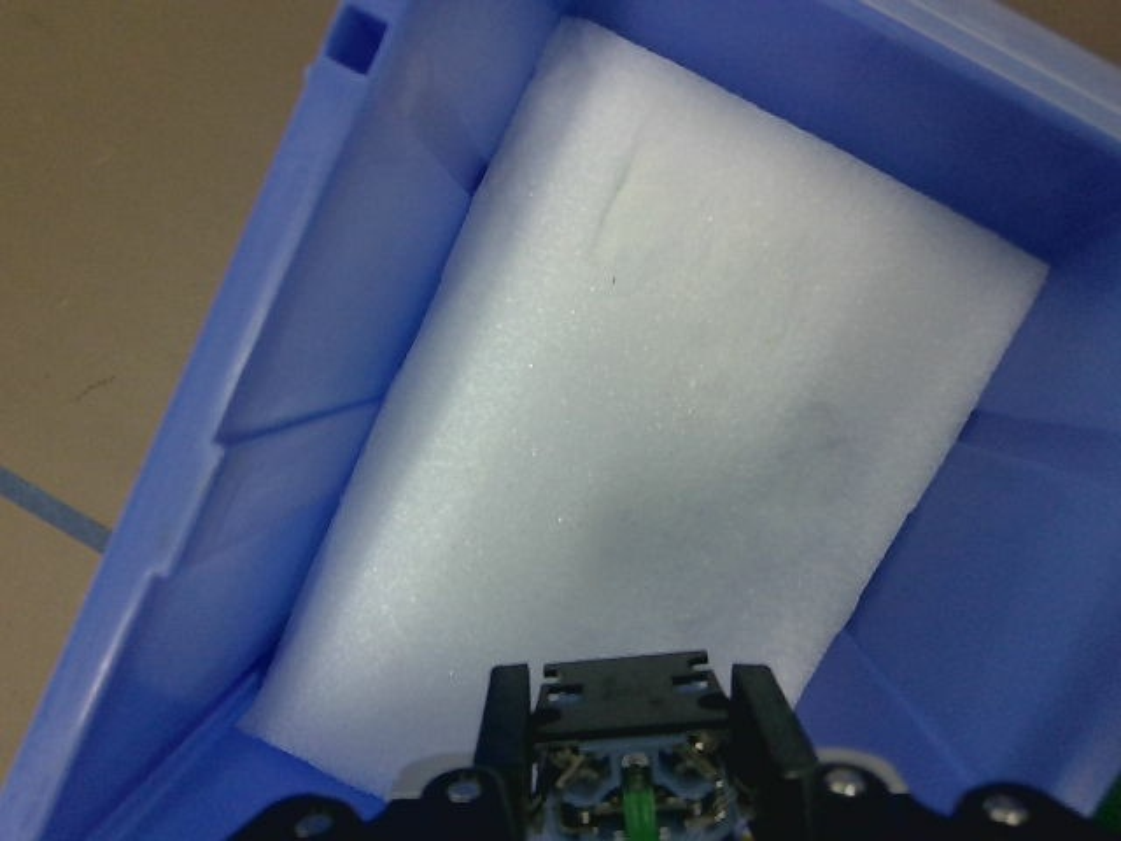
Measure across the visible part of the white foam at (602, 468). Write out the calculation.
Actual size ≈ 16.5 cm
Endpoints: (403, 369), (857, 596)
Size in the image = √((857 − 403)² + (596 − 369)²) = 508 px
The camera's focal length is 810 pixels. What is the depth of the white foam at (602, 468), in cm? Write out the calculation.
Depth = focal length × actual size ÷ size in the image = 810 × 16.5 ÷ 508 = 26.3 cm
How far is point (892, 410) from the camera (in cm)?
25.9
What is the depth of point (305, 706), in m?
0.271
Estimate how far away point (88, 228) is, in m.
0.289
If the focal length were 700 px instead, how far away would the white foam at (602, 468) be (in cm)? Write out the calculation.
Depth = focal length × actual size ÷ size in the image = 700 × 16.5 ÷ 508 = 22.7 cm
